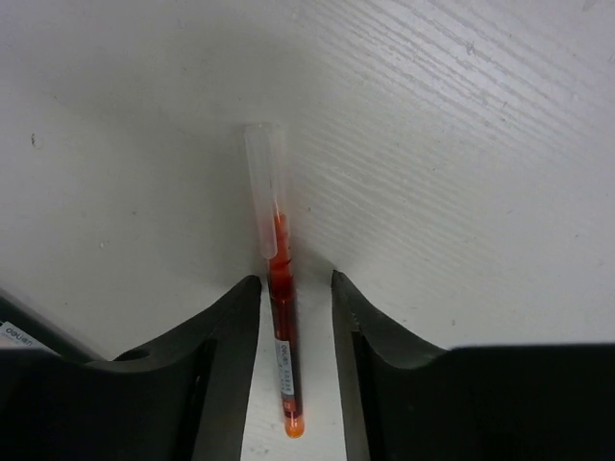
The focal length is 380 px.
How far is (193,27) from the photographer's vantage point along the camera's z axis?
0.113 metres

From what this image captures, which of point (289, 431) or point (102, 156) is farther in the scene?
point (289, 431)

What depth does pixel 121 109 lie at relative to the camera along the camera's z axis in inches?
4.77

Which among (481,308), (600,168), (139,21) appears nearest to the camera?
(139,21)

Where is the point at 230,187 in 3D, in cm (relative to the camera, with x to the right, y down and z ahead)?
(-2.8, -1.6, 13.3)

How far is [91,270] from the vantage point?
0.474 feet

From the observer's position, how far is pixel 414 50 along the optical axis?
118 mm

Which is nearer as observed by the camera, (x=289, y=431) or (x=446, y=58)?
(x=446, y=58)

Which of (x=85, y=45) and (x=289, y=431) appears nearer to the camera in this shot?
(x=85, y=45)

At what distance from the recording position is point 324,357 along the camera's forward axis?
0.547 ft

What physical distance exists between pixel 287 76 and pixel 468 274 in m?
0.102

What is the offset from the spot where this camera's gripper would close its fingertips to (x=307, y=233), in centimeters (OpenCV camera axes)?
(0.4, -1.9, -0.7)

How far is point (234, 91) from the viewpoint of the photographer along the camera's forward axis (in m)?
0.121

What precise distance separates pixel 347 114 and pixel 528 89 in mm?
60

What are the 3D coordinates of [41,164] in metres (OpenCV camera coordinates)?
(-0.091, -0.023, 0.127)

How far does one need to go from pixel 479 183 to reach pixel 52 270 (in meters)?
0.163

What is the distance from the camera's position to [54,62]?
4.53 inches

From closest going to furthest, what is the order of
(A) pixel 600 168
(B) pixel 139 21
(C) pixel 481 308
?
(B) pixel 139 21, (A) pixel 600 168, (C) pixel 481 308

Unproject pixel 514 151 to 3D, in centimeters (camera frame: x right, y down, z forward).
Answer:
(7.2, -2.9, 13.2)

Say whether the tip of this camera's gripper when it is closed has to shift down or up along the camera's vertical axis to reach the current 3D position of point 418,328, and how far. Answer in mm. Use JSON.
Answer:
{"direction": "down", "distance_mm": 22}

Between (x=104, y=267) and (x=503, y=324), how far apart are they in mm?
166

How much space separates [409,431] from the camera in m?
0.044

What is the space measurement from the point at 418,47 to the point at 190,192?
0.089 meters

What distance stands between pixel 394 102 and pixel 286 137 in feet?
0.122

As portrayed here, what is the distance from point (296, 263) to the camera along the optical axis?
0.147 m

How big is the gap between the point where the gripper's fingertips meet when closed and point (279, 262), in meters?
0.013

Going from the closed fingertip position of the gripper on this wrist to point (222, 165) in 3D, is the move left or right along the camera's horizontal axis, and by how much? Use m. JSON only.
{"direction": "left", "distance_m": 0.025}
